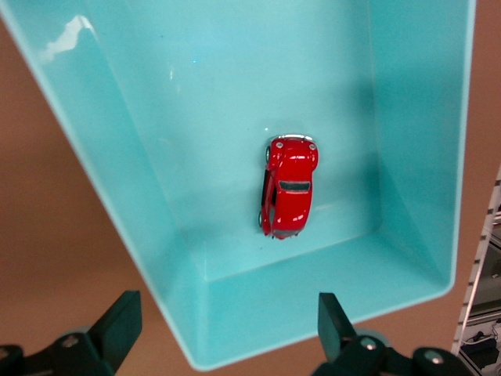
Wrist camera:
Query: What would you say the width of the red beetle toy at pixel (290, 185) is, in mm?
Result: 46 mm
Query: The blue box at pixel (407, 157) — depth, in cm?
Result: 26.9 cm
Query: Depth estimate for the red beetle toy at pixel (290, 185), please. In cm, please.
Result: 27.6 cm
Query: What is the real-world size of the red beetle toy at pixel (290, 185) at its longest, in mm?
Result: 103 mm
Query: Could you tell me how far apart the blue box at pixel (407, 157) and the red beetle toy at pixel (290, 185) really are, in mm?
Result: 107 mm
